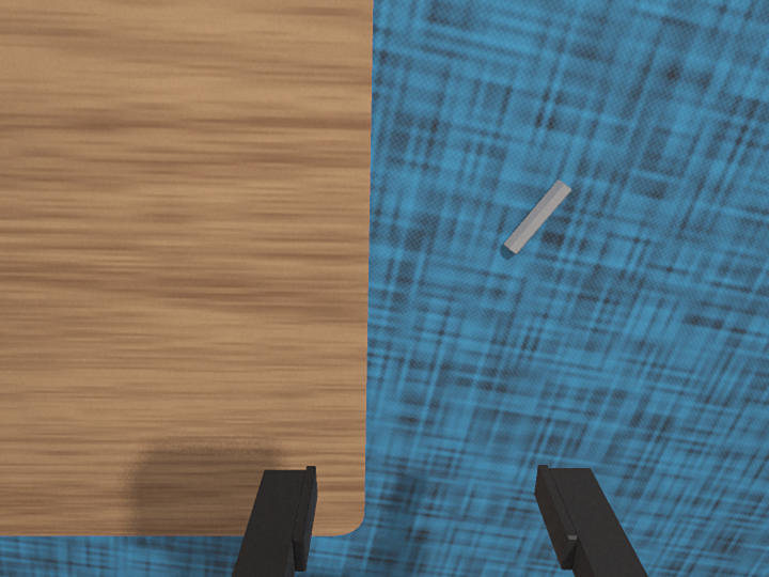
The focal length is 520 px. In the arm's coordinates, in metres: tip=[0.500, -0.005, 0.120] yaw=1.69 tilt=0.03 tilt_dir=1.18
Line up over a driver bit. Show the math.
Driver bit: pixel (537, 217)
Where the gripper would land: (403, 315)
Error right in the picture ≈ 0.049 m
Error up in the picture ≈ 0.042 m
Picture right, in the arm's axes = (cos(yaw), sin(yaw)) = (cos(1.69), sin(1.69)) = (-0.119, 0.993)
Picture up, in the arm's axes = (-sin(yaw), cos(yaw)) = (-0.993, -0.119)
Move = error right × picture right + error up × picture up = 0.049 × (-0.119, 0.993) + 0.042 × (-0.993, -0.119) = (-0.048, 0.044) m
Goal = tip + move = (0.500, -0.005) + (-0.048, 0.044) = (0.452, 0.039) m
Length of the move = √((-0.048)² + 0.044²) = 0.065 m
Lined up before the move (within 0.02 m)? 0.065 ≥ 0.02, so no
